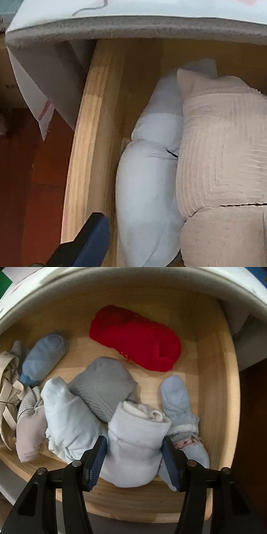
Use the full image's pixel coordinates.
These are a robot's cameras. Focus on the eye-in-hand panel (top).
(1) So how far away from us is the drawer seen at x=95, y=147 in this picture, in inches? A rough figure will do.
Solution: around 7 in
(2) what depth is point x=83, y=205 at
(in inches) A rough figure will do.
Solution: around 6 in
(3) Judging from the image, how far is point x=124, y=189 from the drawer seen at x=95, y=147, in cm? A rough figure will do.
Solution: around 4 cm
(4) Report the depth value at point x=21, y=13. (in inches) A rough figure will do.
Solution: around 5 in
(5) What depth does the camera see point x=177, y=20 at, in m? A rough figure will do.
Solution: around 0.11 m
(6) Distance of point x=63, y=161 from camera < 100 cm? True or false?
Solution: true
